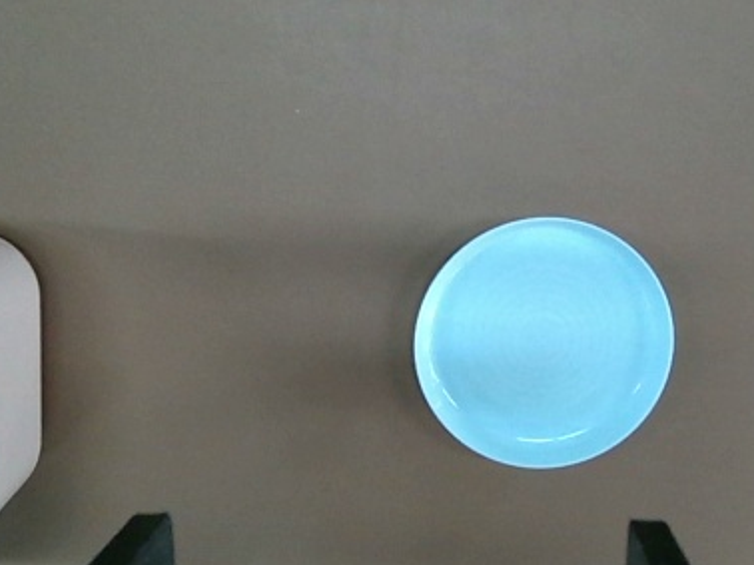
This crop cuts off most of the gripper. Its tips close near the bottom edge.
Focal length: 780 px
The straight-line distance between the gripper tips and the blue plate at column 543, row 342 is 40 centimetres.
